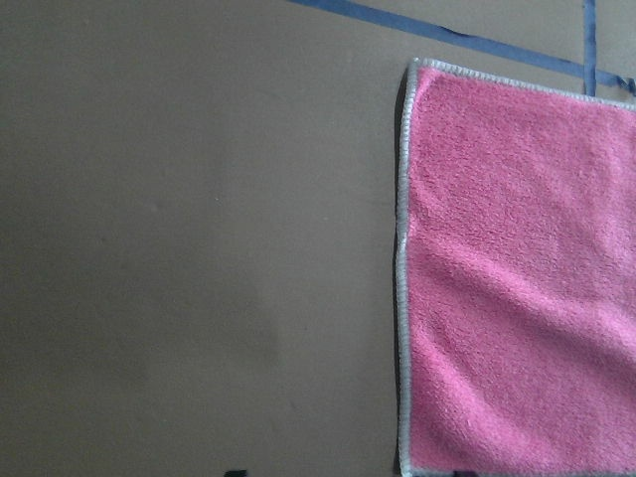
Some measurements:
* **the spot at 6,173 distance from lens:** 219 millimeters
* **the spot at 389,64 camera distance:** 278 millimeters
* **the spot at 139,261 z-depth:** 228 millimeters
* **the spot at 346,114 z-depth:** 266 millimeters
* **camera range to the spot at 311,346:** 243 millimeters
